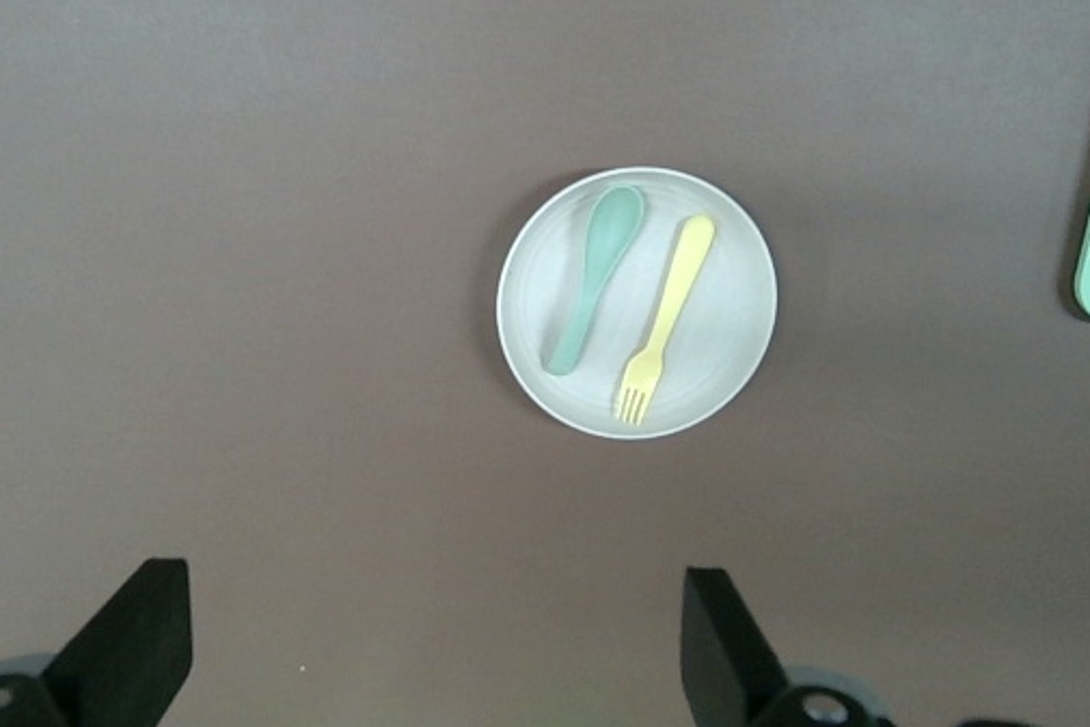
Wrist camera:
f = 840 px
Prompt: Suppose I mirror this picture across its vertical axis. Would the plate at x=721, y=337 then appear on the right or left? Return JSON.
Response: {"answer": "left"}

Prompt: Starting from the centre of the picture, which direction leads away from the plate at x=721, y=337, right or left? Return JSON.
Response: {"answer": "left"}

